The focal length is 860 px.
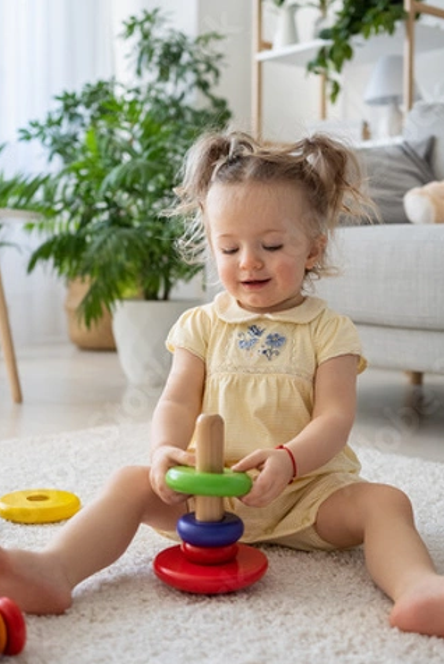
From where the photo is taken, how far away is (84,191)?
2605 millimetres

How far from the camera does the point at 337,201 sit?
3.41 ft

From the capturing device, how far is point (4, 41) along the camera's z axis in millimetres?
3527

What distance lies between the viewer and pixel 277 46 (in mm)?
3510

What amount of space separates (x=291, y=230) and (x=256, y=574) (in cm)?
38

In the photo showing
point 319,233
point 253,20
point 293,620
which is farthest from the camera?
point 253,20

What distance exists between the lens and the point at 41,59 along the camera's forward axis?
3673 mm

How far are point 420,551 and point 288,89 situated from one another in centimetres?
339

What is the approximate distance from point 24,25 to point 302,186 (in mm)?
2976

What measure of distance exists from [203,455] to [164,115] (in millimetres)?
2886

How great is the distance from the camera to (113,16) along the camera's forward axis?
4.00m

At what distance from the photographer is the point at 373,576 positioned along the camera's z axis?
0.86 m

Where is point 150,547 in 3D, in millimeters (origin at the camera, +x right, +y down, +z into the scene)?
(-84, 254, 1013)

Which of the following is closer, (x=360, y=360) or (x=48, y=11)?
(x=360, y=360)

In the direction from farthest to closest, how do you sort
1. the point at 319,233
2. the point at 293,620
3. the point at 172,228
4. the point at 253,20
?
1. the point at 253,20
2. the point at 172,228
3. the point at 319,233
4. the point at 293,620

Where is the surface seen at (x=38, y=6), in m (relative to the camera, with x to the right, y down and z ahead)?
(-0.78, -1.38, 3.63)

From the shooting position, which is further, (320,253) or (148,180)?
(148,180)

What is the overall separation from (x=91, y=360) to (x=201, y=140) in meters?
2.22

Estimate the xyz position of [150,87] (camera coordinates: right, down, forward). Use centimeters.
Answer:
(-30, -103, 360)

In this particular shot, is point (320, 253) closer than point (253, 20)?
Yes

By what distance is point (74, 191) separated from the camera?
2638mm

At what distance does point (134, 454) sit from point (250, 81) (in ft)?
9.85

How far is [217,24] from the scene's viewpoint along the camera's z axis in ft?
13.2
